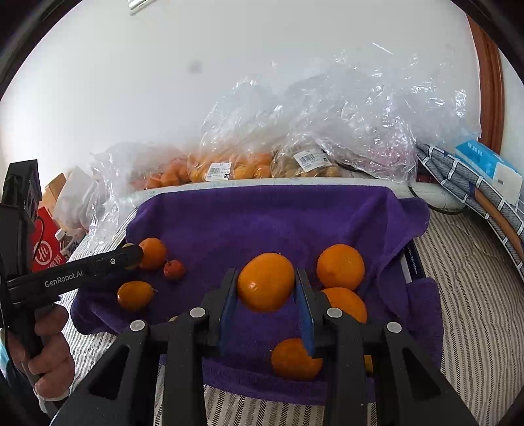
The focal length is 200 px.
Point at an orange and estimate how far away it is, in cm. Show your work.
Position in the image: (266, 281)
Opposite edges: (245, 304), (288, 260)
Apparent size = sqrt((288 - 245)^2 + (304 - 260)^2) = 62 px
Real size ≈ 3.4 cm
Distance = focal length * real size / apparent size = 200 * 3.4 / 62 = 11.0 cm
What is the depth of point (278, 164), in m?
0.304
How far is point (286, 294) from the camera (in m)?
0.104
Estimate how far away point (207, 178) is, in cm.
34.4
